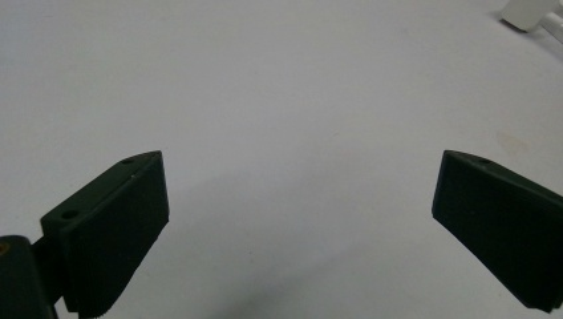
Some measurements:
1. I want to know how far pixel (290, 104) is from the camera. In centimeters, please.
20 cm from the camera.
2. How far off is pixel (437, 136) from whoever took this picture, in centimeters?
It's about 20 cm away.
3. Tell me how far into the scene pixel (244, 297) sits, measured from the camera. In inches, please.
Around 5 in.
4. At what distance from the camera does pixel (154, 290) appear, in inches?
Roughly 5 in from the viewpoint.
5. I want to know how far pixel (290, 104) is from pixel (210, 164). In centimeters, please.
Around 7 cm, point to point.
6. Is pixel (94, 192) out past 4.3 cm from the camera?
Yes.
